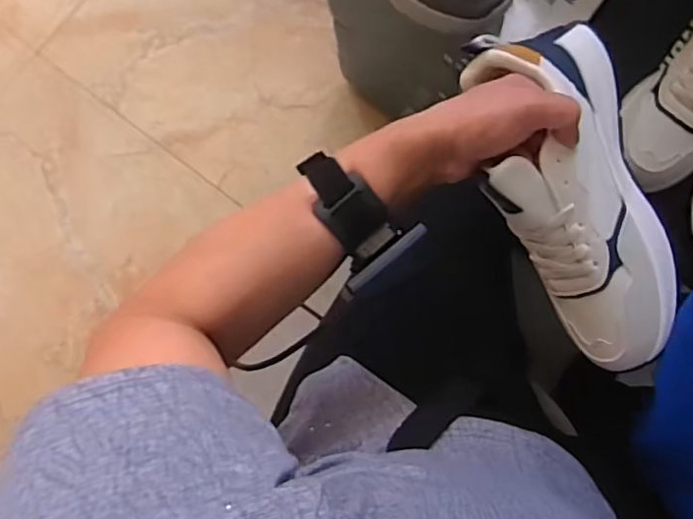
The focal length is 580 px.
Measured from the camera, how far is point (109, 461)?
21.7cm

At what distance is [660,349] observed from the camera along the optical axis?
404 millimetres

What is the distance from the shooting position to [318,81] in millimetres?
1127

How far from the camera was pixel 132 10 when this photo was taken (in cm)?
117.4

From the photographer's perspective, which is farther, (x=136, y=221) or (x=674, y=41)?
(x=136, y=221)

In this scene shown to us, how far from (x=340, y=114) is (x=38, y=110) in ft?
1.738

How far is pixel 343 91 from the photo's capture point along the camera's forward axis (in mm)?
1112

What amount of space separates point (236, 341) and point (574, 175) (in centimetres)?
24.7

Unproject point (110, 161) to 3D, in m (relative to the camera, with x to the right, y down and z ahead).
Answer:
(-0.407, -0.172, 1.141)

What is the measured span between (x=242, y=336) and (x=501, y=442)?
0.205 meters

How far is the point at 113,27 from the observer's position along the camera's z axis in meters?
1.171

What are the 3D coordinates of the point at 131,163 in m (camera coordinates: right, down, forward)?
(-0.372, -0.169, 1.137)

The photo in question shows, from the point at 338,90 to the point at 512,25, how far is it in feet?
1.686

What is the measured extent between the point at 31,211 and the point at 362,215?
37.74 inches

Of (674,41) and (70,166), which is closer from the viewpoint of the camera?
(674,41)

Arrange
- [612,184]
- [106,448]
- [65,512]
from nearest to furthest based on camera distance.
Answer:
1. [65,512]
2. [106,448]
3. [612,184]

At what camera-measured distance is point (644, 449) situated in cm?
42.5

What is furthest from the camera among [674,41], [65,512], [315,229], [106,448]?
[674,41]

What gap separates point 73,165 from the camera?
1.147 meters

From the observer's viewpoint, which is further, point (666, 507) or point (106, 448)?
point (666, 507)

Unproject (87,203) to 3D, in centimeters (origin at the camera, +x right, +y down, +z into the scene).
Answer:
(-44.9, -9.6, 114.6)

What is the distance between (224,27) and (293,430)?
0.908 m

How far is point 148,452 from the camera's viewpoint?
0.722 feet
